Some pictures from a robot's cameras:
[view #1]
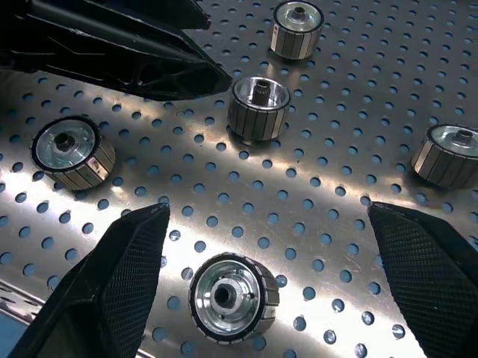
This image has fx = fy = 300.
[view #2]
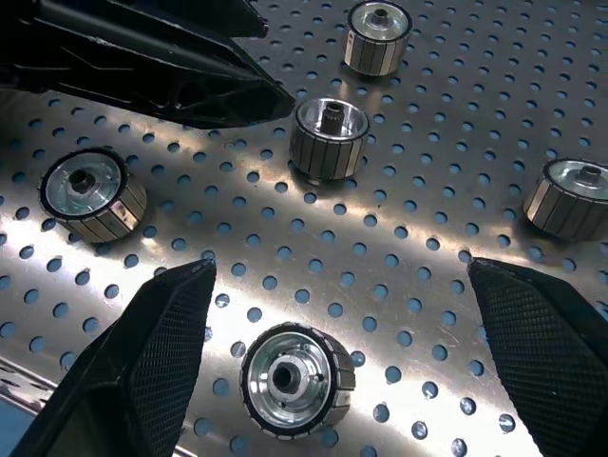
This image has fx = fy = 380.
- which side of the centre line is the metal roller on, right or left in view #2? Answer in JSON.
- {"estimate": "left"}
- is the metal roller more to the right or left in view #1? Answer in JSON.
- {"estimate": "left"}
